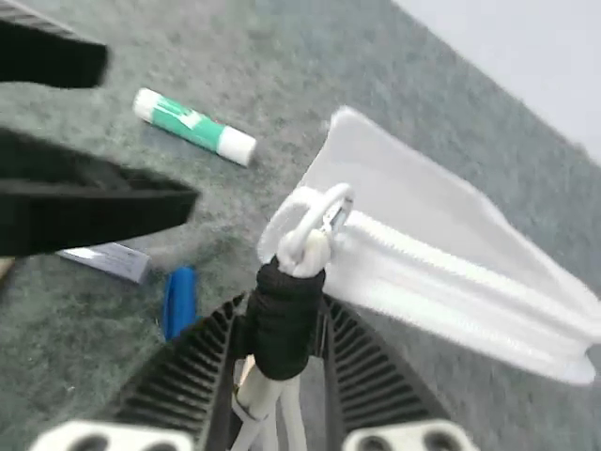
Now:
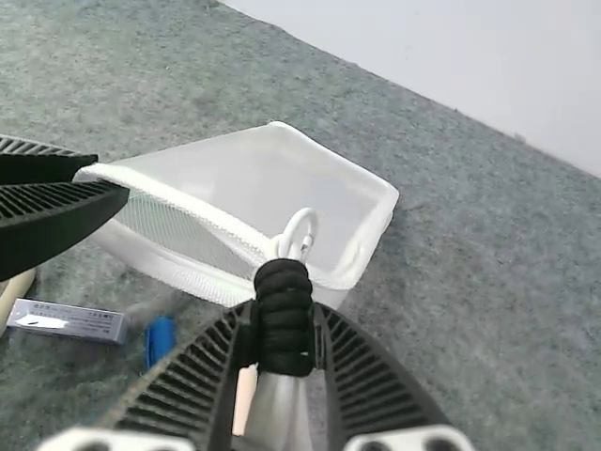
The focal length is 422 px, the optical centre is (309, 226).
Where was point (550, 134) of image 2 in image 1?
out of view
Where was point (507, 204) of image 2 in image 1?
[553, 217]
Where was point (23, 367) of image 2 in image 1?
[39, 288]
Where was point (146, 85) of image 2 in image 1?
[203, 6]
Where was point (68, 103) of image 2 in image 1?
[117, 9]
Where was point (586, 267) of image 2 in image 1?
out of view
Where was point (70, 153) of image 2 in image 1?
moved
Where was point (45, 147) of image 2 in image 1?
moved
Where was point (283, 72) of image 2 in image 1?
[349, 20]
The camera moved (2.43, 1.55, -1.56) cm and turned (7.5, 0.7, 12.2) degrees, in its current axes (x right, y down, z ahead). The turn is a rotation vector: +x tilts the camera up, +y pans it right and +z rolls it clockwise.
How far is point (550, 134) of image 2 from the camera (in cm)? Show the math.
Match in image 1: out of view, so can't triangulate
Depth by eye ≈ 43.6 cm
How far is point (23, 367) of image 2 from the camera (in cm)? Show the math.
Match in image 1: (39, 288)
Lens distortion: small
With the camera's turn undone = (39, 288) rotated by (-7.5, -0.7, -12.2) degrees = (47, 406)
Disparity in y = 406 - 367 = 39 px
Pixels from centre = 406 - 226 = 180 px
Depth = (focal length · move down - pixels from centre · move ahead) / disparity = (422 · 1.55 - 180 · (-1.56)) / 39 = (654.1 - (-280.8)) / 39 = 934.9 / 39 = 24.0 cm
